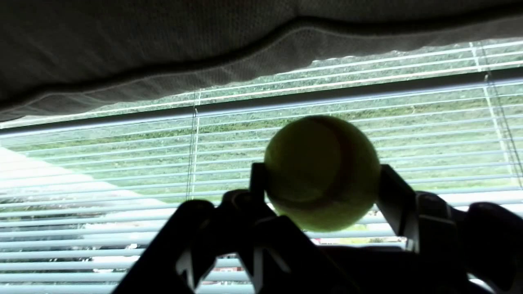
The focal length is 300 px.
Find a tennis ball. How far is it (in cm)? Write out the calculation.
Position in the image: (322, 161)
Opposite edges: (322, 115), (322, 231)
Apparent size = 231 - 115 = 116 px
Real size ~ 5.6 cm
Depth = focal length * real size / apparent size = 300 * 5.6 / 116 = 14.5 cm
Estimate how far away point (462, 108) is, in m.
0.50
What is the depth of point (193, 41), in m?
0.21
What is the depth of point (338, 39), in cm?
21.0
